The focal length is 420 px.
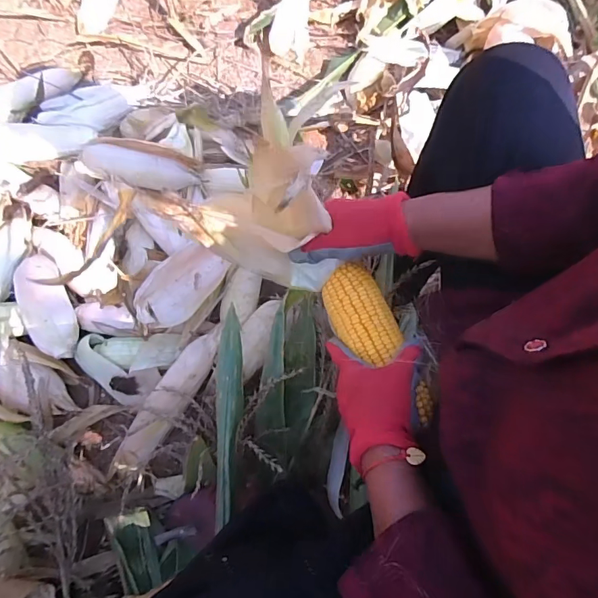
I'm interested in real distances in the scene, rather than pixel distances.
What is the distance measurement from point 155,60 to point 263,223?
92.1 cm

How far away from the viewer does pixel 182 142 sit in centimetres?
80.8

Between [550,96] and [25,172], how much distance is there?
977 mm

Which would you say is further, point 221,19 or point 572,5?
point 221,19

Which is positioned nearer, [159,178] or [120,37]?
[159,178]

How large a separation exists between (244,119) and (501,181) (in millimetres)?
658

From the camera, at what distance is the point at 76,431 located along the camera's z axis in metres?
0.648

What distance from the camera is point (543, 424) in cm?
22.3

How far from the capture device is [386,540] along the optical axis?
0.292 m

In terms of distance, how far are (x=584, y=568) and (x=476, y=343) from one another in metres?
0.145

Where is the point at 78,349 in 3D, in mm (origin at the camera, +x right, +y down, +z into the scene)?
(-362, 83, 703)

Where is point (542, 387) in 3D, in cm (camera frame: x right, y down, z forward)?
(13.6, 4.9, 23.2)

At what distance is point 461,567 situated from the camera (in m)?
0.268

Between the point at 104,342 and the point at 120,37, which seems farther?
the point at 120,37

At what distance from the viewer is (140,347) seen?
68.3cm

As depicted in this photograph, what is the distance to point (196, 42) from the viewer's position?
111.2 centimetres

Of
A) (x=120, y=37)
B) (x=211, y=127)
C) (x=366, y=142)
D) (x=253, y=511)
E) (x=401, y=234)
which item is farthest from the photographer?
(x=120, y=37)

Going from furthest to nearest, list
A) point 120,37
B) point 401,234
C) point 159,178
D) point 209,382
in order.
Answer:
1. point 120,37
2. point 159,178
3. point 209,382
4. point 401,234

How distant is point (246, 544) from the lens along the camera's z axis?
410 mm

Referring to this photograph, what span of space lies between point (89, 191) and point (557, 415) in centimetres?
84.3

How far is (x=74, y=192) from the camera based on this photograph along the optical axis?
31.88 inches

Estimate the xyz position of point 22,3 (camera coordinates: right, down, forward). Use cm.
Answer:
(-75.0, -80.4, 118.8)

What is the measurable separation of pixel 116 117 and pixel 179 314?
52.0cm
